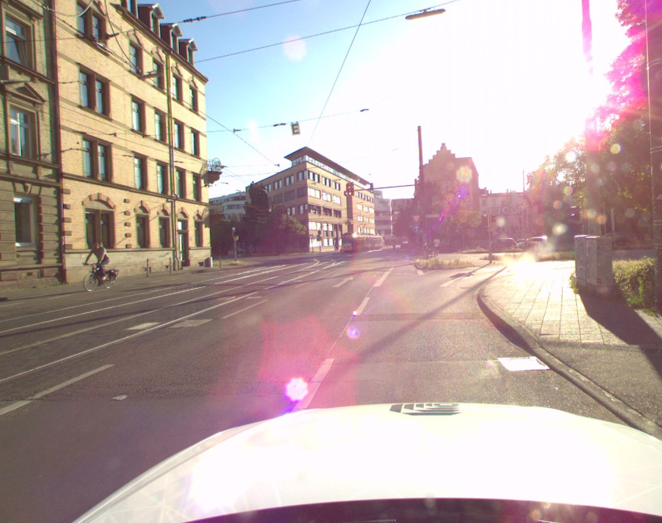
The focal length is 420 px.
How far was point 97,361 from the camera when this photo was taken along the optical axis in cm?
668

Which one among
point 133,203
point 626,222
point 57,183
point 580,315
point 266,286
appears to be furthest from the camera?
point 626,222

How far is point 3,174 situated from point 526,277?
20520mm

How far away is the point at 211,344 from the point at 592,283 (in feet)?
26.4

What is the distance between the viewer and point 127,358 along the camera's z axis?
665cm

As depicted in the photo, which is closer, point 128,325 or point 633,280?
point 633,280

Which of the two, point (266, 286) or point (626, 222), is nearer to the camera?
point (266, 286)

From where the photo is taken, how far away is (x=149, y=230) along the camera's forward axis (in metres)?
28.9

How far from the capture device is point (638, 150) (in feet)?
47.3

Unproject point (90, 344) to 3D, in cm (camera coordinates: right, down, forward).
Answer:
(-381, 133, 800)

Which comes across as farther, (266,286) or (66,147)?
(66,147)

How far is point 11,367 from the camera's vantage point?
21.9 feet

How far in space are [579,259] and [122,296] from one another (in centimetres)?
1497

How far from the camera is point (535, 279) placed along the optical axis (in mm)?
13121

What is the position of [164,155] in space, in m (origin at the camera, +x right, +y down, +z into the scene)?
(-10.60, -7.01, 30.85)

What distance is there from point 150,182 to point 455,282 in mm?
21633

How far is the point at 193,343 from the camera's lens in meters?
7.32

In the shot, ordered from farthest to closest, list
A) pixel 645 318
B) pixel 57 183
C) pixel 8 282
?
pixel 57 183
pixel 8 282
pixel 645 318

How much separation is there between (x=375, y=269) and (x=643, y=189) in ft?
46.4

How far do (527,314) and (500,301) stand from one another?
6.15 ft

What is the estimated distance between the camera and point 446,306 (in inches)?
386

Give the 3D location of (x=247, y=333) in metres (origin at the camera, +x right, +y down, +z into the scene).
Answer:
(-1.35, 1.23, 7.93)

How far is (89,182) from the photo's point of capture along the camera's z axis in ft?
77.7
